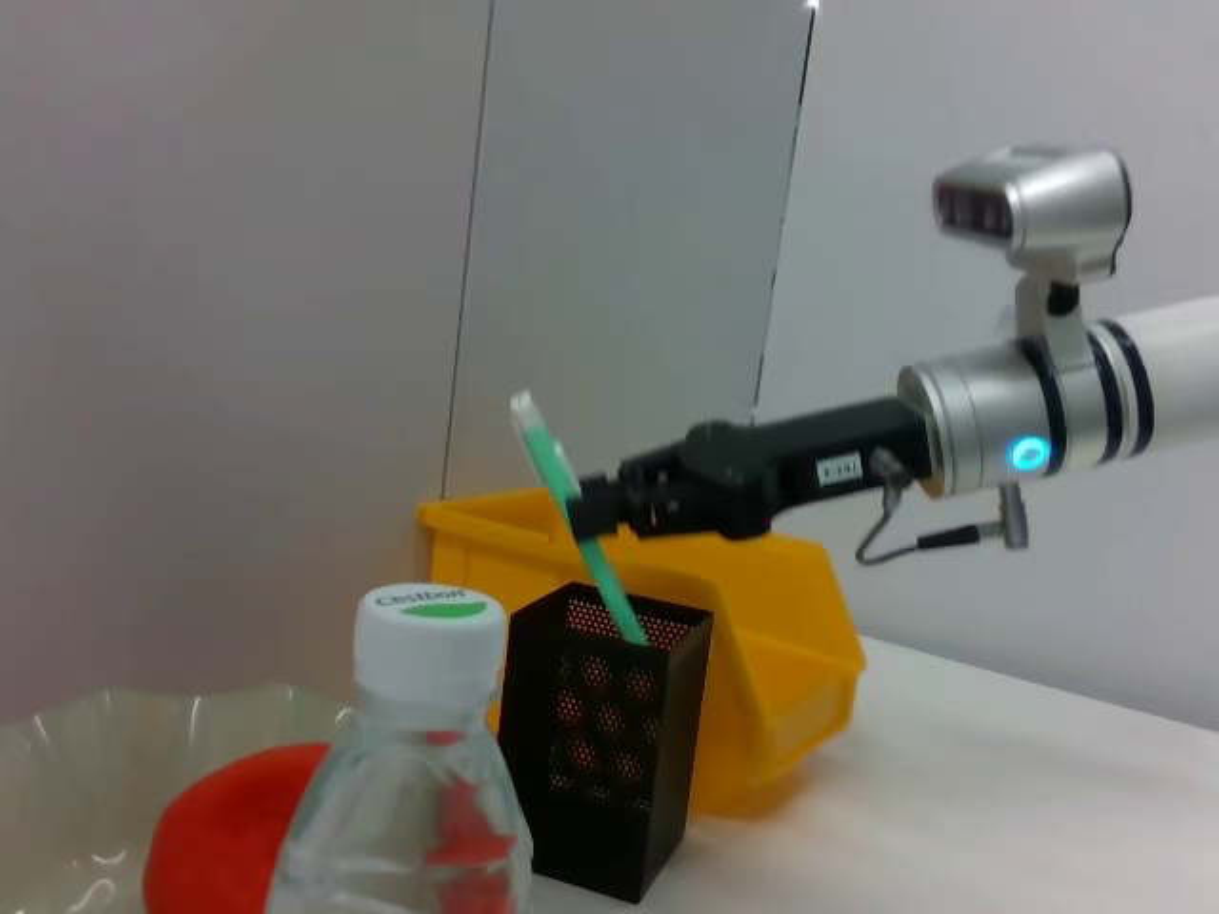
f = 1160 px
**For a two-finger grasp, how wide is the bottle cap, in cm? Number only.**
3.0

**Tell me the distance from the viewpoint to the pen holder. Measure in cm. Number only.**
47.7

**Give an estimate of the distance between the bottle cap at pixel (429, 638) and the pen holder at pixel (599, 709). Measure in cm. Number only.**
25.6

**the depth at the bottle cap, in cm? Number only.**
23.2

